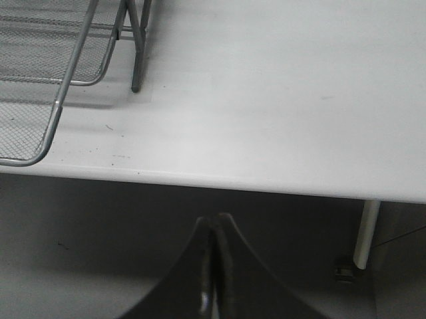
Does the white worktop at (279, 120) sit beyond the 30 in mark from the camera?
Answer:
no
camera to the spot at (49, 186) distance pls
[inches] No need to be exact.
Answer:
42
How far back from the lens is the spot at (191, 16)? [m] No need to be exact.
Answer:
0.48
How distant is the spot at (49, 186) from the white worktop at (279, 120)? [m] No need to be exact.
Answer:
0.91
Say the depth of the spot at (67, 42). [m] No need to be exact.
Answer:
0.45
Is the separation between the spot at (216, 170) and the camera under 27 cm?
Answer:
no
